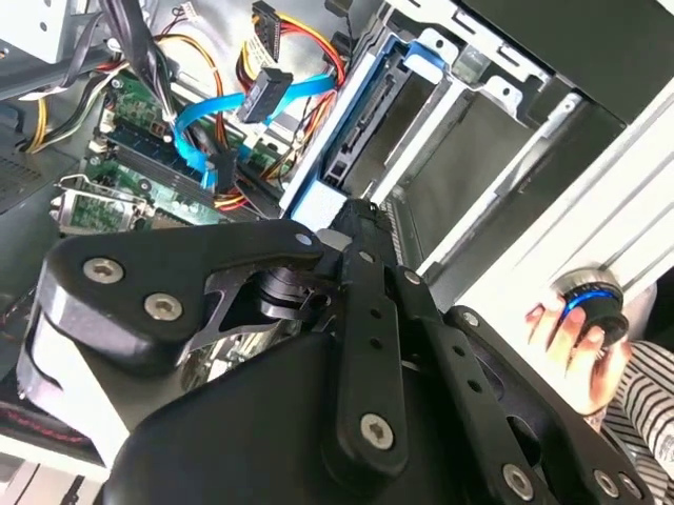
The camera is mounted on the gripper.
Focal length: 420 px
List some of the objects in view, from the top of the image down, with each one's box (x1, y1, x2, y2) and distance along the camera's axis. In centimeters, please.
black cable connector: [252, 0, 281, 62]; 19.3 cm
black cable connector: [322, 32, 356, 64]; 28.4 cm
black cable connector: [237, 67, 293, 123]; 16.2 cm
blue flat cable: [174, 75, 335, 187]; 23.5 cm
white aluminum profile: [457, 80, 674, 340]; 38.8 cm
black cable connector: [210, 149, 238, 195]; 17.4 cm

